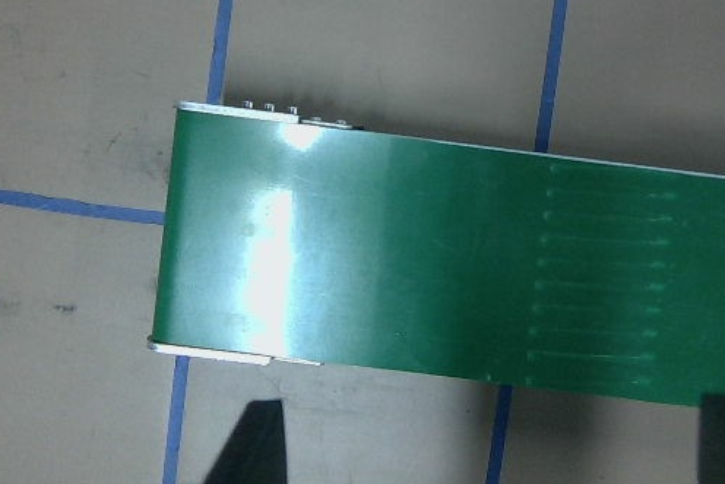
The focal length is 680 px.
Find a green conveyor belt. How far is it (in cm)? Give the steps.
Location: (360, 247)
Edge pixels: (523, 385), (550, 157)
Size in the image = sqrt((550 - 523)**2 + (385 - 157)**2) = 230 px
Actual size ~ 14.6 cm
Depth = focal length * actual size / size in the image = 680 * 14.6 / 230 = 43.2 cm
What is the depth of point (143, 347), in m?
0.506
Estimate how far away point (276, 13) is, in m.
0.496
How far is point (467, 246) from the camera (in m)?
0.431
